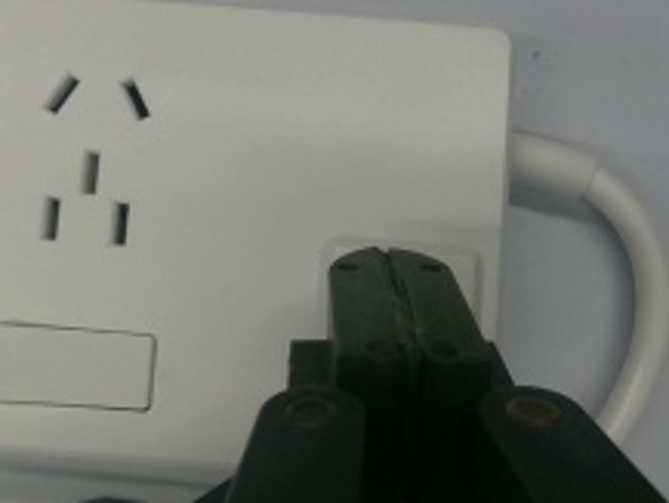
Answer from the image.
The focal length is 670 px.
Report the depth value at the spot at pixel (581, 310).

5.7 in

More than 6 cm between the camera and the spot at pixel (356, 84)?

Yes

